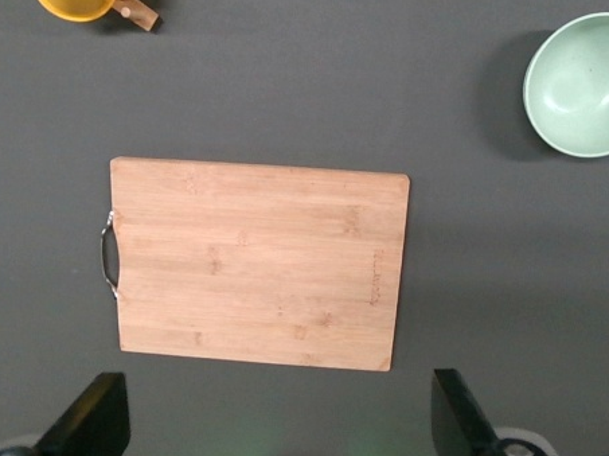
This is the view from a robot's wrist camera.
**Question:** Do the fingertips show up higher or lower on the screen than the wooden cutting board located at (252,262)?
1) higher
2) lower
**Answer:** 2

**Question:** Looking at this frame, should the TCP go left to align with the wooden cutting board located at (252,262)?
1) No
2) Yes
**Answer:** 2

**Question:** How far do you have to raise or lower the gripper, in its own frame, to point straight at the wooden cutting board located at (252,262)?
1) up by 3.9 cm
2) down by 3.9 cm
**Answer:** 2

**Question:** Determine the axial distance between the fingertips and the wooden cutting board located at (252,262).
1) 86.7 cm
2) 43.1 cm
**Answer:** 2

